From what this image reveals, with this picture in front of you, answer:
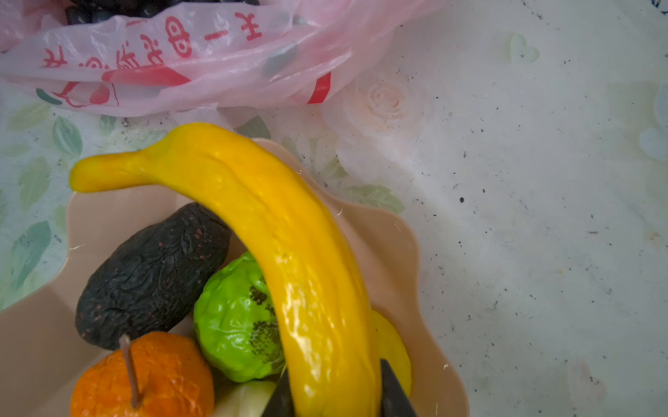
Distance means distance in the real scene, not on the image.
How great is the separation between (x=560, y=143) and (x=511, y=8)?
14.6 centimetres

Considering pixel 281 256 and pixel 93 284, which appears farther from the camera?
pixel 93 284

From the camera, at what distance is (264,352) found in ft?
0.412

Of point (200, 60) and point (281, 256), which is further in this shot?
point (200, 60)

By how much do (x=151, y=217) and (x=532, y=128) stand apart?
0.329m

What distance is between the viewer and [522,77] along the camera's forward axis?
26.9cm

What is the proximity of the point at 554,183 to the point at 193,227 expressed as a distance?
0.994 ft

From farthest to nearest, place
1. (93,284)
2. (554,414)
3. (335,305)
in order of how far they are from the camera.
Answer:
(554,414)
(93,284)
(335,305)

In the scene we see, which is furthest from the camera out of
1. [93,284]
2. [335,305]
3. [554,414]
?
[554,414]

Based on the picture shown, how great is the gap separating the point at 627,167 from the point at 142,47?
40.5cm

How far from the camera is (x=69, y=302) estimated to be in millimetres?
151

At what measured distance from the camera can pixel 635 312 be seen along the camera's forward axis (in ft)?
0.722

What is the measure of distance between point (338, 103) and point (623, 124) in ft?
0.947

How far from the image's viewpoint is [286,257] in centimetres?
7.1

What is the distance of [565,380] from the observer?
20.2 cm

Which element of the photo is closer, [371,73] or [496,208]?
[496,208]

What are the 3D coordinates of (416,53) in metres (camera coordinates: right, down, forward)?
(0.081, -0.141, 0.265)

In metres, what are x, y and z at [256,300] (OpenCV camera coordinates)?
(-0.039, 0.044, 0.129)

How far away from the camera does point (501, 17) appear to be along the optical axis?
0.284 metres

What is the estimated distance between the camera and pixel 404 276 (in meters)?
0.156

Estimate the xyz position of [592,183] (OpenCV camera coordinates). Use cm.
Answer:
(24.6, -2.1, 24.6)

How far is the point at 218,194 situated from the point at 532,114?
303 mm

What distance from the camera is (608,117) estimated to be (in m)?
0.265
